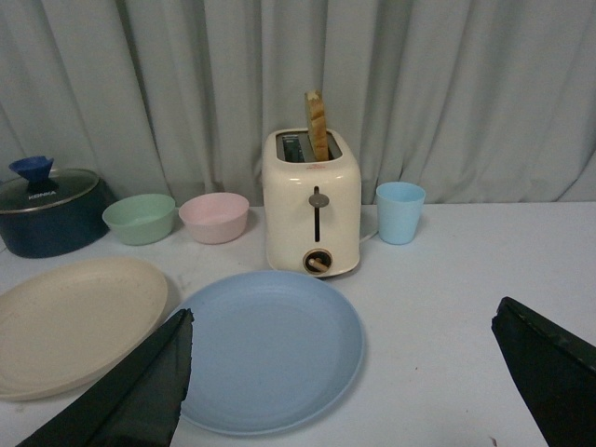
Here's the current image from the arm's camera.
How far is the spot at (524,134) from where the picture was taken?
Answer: 25.1 inches, roughly.
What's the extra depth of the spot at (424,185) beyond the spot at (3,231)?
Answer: by 5.0 inches
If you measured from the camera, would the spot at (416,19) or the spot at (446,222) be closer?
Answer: It's the spot at (416,19).
